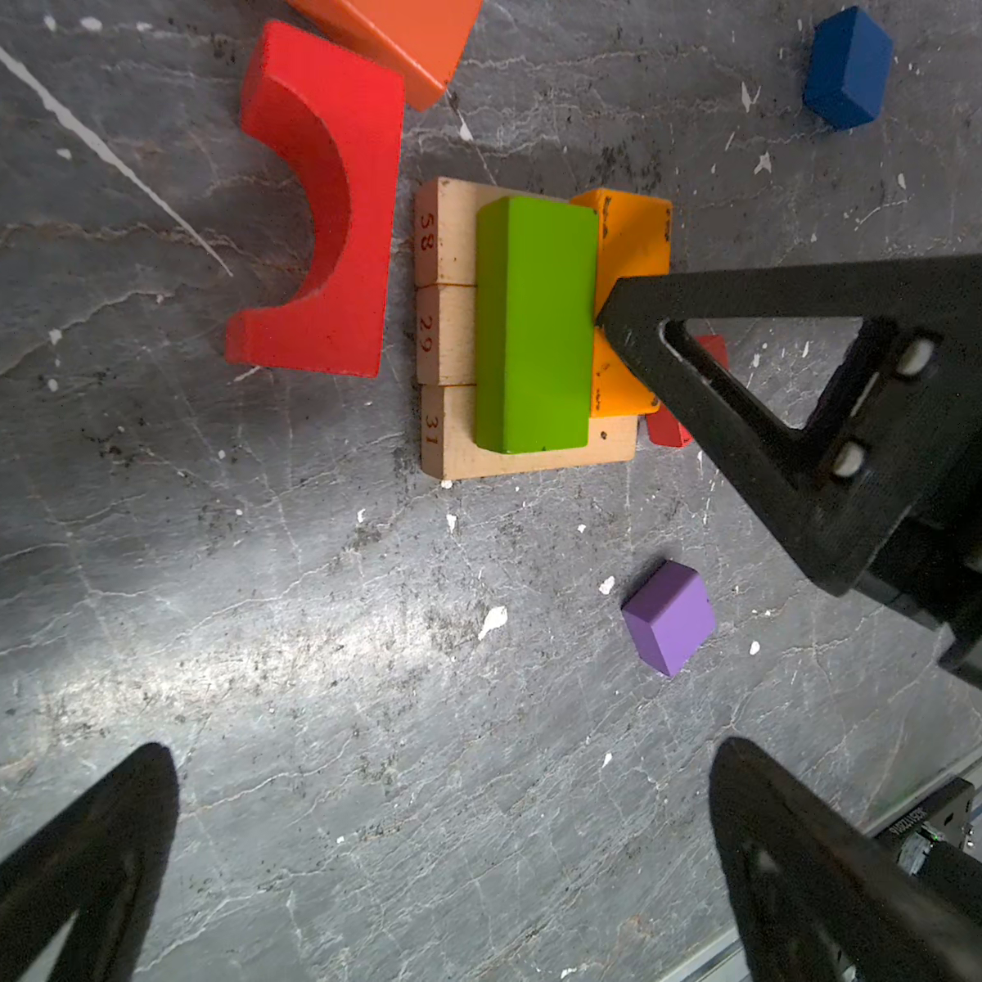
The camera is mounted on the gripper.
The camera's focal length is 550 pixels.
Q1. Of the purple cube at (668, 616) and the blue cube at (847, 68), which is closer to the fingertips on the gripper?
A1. the purple cube

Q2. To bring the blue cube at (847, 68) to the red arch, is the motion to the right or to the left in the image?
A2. left

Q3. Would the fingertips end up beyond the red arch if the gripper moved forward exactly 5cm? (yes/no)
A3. no

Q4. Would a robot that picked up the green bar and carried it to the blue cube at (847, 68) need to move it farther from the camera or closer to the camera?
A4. farther

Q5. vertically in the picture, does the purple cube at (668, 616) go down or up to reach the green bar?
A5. up

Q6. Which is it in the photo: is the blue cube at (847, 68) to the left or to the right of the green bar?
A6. right

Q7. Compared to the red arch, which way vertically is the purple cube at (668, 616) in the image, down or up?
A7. down

